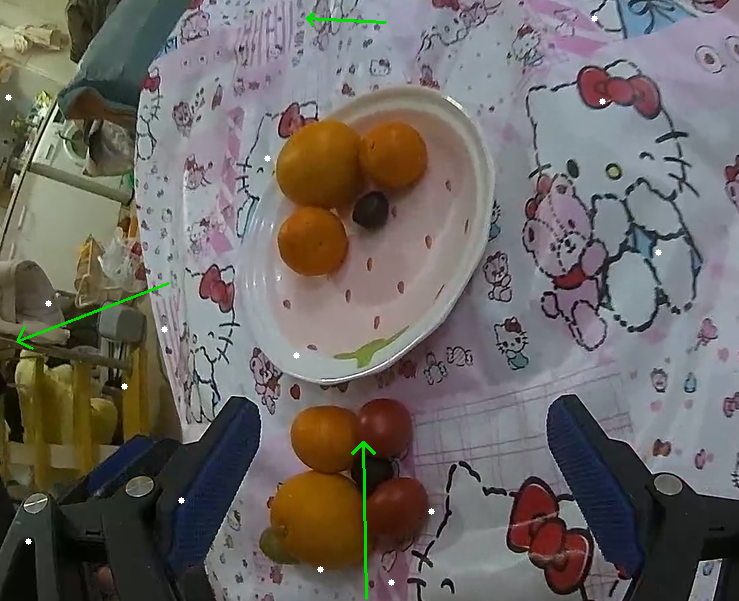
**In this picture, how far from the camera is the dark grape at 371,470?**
21.2cm.

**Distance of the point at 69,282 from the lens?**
192.9cm.

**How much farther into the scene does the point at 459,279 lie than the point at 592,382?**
3.6cm.

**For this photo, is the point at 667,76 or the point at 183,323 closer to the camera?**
The point at 667,76.

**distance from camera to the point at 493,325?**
19.1cm.

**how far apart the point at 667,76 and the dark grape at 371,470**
25.8cm.

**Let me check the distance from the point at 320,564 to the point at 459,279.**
17.1cm.

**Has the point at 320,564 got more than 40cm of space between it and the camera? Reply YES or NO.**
NO.

